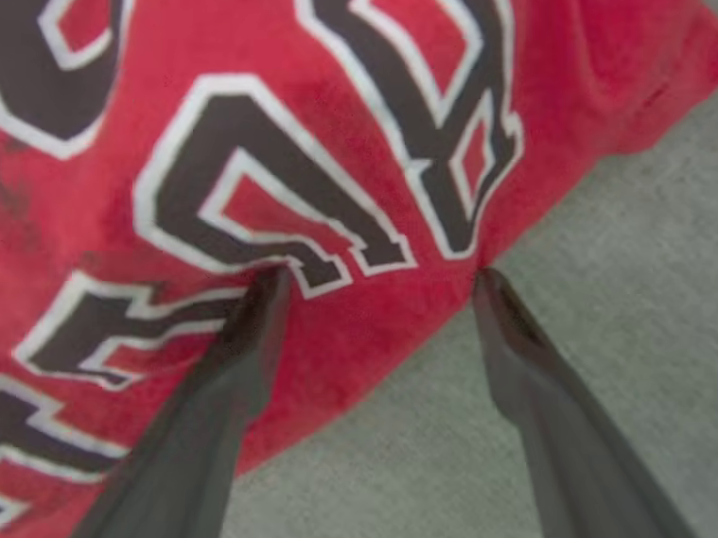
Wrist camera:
Q: Compute the depth of the spot at (589,322) in camera coordinates.
A: 12.1 centimetres
Q: Which one is farther, camera-wise: the spot at (675,232) or the spot at (481,450)?
A: The spot at (481,450)
Q: What depth would a depth sensor at the camera report for the spot at (710,146)?
A: 10.8 centimetres
Q: I want to know how far the spot at (703,377) is from the spot at (633,262).
A: 3.9 centimetres
